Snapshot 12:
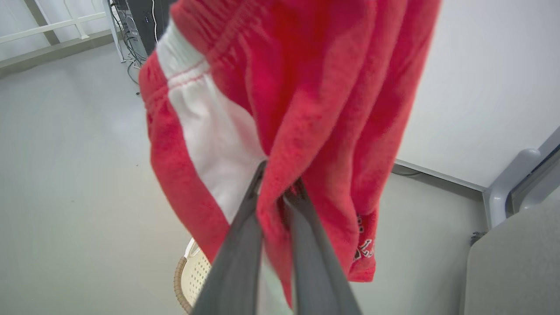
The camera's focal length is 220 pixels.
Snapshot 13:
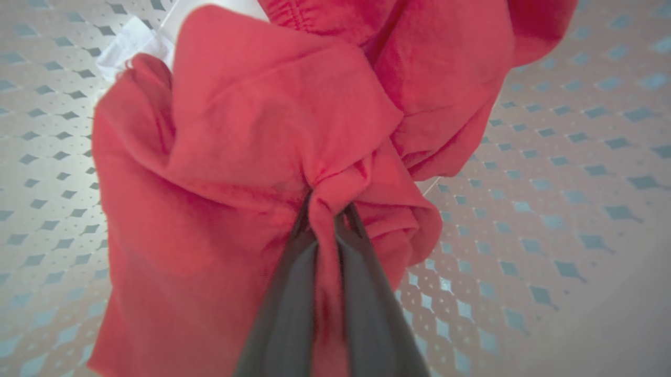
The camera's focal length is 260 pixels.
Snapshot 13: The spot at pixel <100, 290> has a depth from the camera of 5.0 in.
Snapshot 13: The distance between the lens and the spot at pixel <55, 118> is 4.9 in.
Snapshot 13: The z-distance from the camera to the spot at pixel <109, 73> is 5.5 in.
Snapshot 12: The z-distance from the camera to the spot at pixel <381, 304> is 18.6 in.
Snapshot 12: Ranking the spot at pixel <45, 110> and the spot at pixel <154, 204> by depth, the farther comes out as the spot at pixel <45, 110>.
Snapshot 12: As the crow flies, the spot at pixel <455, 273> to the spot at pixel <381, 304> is 8.6 in.
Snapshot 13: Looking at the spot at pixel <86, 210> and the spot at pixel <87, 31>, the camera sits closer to the spot at pixel <87, 31>.
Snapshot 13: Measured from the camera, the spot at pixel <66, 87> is 4.9 in away.
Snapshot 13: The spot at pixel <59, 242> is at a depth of 4.9 in.
